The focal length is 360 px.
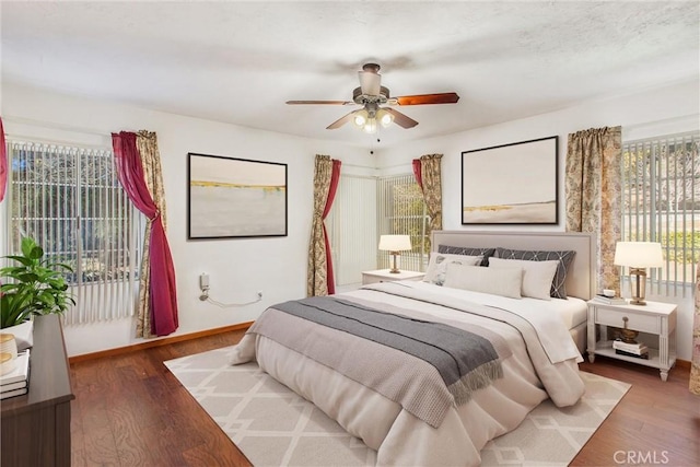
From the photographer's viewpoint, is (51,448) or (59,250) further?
(59,250)

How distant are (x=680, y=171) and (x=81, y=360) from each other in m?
6.03

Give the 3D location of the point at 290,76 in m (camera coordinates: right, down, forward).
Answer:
(-0.51, -1.34, 3.06)

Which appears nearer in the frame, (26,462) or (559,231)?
(26,462)

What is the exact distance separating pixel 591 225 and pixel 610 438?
7.27ft

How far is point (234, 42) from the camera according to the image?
250cm

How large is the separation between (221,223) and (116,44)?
2.36 meters

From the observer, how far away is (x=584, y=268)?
364 cm

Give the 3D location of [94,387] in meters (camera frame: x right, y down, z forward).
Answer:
(-2.15, 1.30, 3.02)

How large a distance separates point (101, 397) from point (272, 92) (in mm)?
2994

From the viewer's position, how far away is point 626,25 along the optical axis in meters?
2.32

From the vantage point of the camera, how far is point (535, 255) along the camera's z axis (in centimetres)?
381

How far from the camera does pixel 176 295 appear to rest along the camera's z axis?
4.20 m

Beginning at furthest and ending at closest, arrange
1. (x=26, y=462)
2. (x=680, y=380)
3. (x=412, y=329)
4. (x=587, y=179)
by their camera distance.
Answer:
(x=587, y=179)
(x=680, y=380)
(x=412, y=329)
(x=26, y=462)

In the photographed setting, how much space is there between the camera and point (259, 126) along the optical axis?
469cm

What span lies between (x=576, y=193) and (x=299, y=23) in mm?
3258

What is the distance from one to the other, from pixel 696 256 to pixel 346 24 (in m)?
3.58

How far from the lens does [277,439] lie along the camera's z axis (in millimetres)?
2248

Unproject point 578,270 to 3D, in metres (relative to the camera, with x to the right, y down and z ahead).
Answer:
(2.34, 0.38, 3.68)

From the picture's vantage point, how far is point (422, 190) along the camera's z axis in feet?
17.4

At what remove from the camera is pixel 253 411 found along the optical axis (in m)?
2.57

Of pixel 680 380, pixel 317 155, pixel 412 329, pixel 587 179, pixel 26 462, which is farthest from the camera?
pixel 317 155

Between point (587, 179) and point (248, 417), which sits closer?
point (248, 417)
